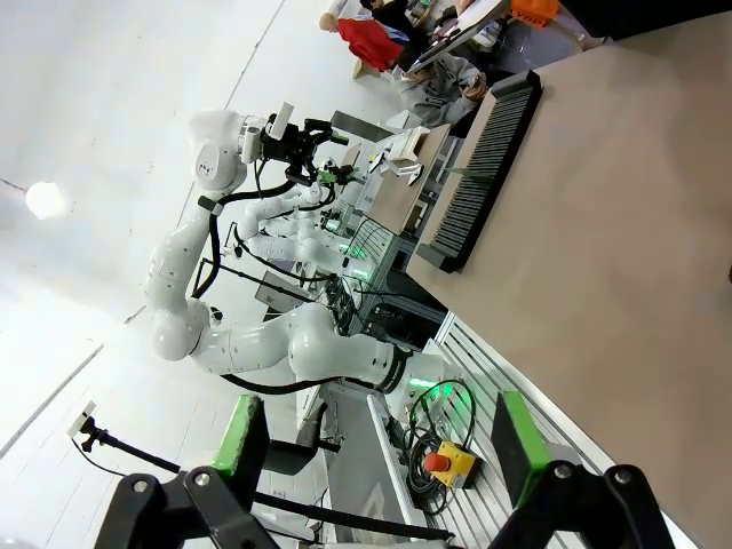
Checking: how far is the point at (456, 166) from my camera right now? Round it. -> 1.1 metres
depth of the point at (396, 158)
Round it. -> 2.4 metres
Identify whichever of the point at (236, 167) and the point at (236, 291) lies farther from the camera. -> The point at (236, 291)
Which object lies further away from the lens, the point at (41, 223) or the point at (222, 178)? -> The point at (41, 223)
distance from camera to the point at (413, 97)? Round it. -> 2.3 metres
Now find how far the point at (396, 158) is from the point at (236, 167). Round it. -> 1.7 metres
